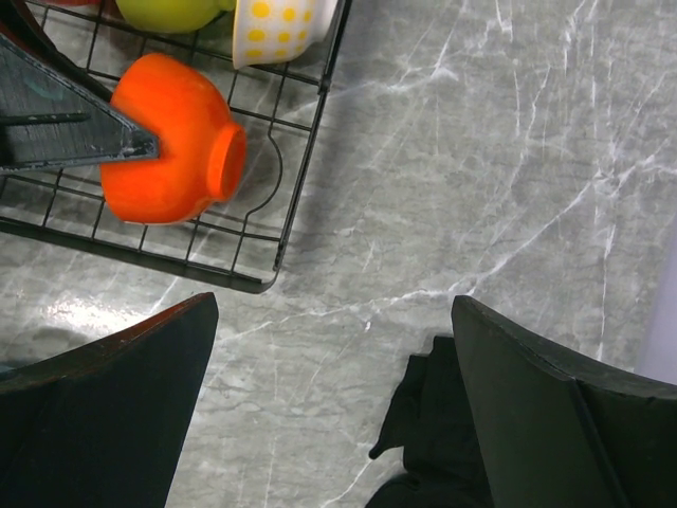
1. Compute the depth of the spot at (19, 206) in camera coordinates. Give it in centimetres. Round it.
33 centimetres
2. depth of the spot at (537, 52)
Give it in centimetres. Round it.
36 centimetres
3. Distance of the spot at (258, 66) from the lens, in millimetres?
333 millimetres
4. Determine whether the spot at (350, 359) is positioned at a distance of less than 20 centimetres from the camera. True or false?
false
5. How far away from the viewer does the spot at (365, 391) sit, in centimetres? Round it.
36 centimetres
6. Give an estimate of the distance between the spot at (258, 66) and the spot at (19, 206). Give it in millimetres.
221 millimetres
